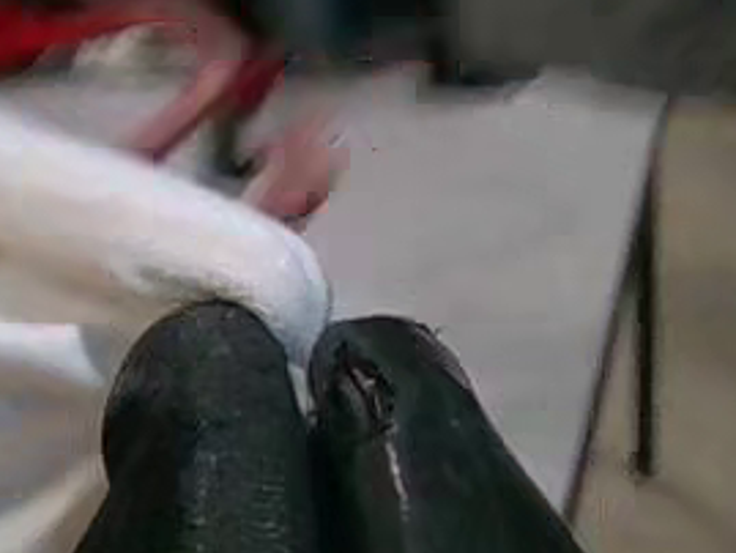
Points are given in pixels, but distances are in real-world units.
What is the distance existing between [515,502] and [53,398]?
4.5 centimetres

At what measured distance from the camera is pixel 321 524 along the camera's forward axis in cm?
7.3

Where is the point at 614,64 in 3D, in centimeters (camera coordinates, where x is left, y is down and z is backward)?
(-4.9, -4.3, -23.6)

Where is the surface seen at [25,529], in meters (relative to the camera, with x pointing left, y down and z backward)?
(0.030, 0.023, -0.095)

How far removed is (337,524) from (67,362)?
0.035 meters

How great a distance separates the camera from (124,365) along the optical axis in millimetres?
85

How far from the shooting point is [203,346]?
0.082 m

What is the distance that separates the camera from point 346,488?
7.2 cm

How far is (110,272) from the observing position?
0.308ft

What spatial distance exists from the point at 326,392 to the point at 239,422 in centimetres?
1.1

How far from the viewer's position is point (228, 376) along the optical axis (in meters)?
0.078

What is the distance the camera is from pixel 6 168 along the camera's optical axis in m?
0.099

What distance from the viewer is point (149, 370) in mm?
81

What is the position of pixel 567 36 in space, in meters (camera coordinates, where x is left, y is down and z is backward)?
(-0.040, -0.048, -0.234)

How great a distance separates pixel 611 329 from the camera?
0.389 m
